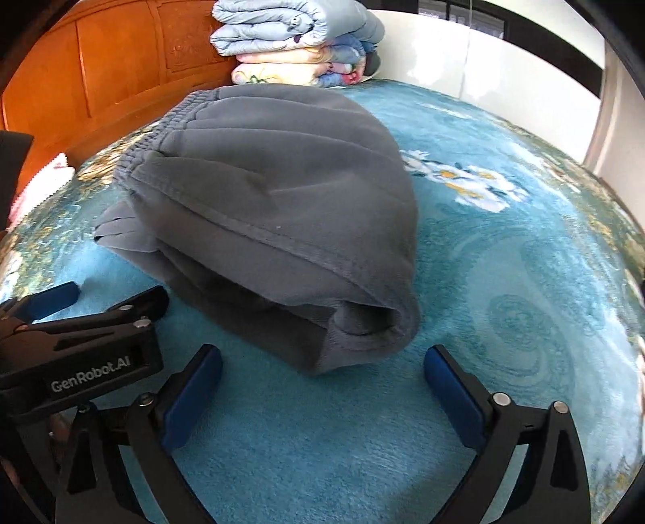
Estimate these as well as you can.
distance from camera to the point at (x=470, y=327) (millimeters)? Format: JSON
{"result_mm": 118}

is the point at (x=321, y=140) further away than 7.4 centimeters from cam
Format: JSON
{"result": true}

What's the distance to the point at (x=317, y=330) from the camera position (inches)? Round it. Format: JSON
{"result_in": 4}

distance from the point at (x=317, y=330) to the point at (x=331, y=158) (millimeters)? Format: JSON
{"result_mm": 89}

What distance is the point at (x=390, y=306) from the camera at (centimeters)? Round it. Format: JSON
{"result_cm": 9}

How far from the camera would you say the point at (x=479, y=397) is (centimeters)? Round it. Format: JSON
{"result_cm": 7}

